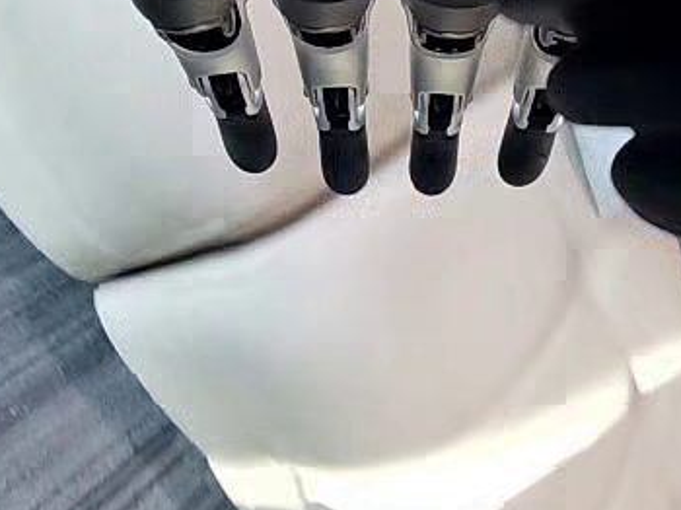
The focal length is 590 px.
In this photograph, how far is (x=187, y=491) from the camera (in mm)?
676

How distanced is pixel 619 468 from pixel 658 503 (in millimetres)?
99

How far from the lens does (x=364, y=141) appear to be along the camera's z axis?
0.18m

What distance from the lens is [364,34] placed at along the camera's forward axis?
0.479ft

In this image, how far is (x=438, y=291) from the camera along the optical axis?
41.0 centimetres

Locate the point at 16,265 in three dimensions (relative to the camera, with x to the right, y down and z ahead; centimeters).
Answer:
(-29.7, 1.1, 62.7)

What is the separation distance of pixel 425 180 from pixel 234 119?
59 mm

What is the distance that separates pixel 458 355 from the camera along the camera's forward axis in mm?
421

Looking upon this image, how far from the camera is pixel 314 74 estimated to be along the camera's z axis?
0.16 m

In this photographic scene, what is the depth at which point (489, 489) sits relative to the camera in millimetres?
458

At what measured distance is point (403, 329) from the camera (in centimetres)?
40.9

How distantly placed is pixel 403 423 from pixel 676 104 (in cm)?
40.8

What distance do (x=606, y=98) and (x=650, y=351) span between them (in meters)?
0.60

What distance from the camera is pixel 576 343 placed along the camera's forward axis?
487mm

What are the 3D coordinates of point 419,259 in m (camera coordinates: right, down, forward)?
(0.055, 0.003, 0.406)

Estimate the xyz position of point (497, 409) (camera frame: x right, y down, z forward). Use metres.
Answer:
(0.122, 0.122, 0.444)

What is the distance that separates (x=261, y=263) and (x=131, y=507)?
37.9 cm
